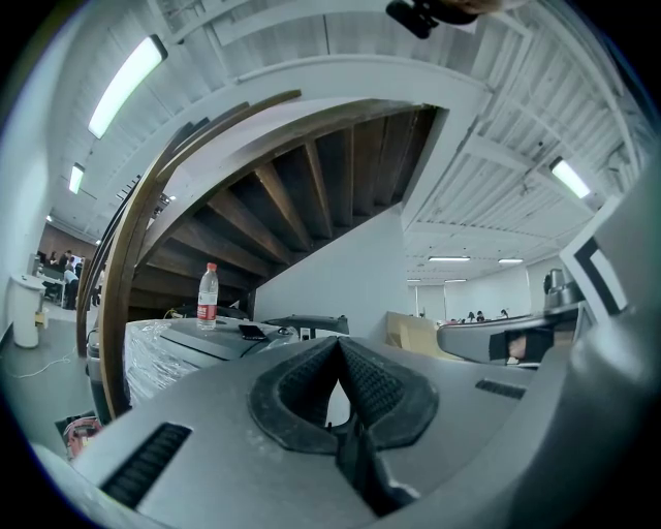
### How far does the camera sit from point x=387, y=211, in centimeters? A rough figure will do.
Around 174cm.

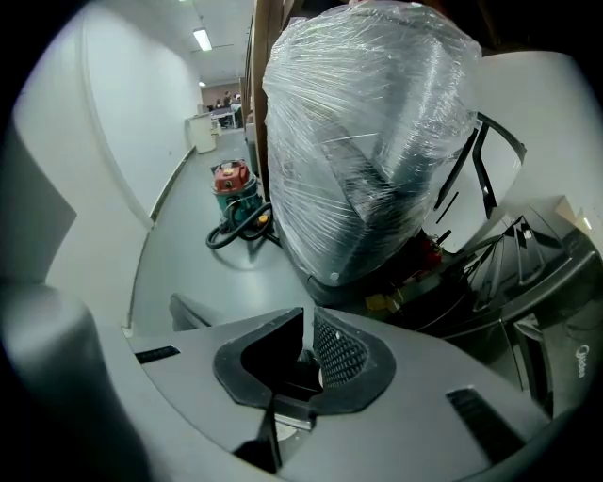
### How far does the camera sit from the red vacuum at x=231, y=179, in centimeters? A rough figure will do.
Around 75cm.

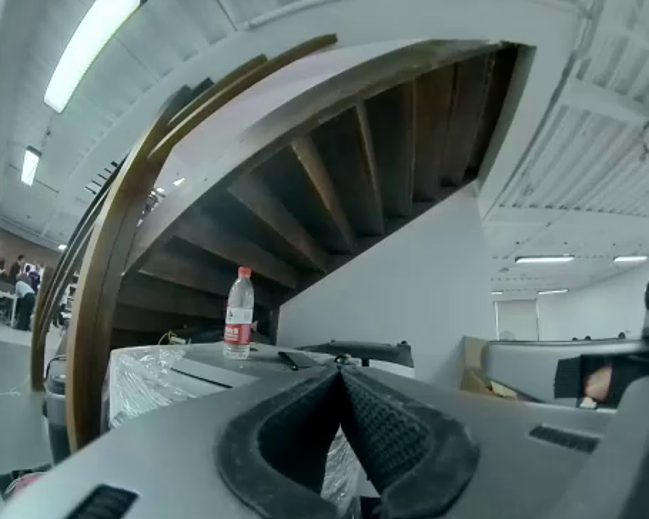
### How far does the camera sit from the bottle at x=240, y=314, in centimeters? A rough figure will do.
Around 48cm.

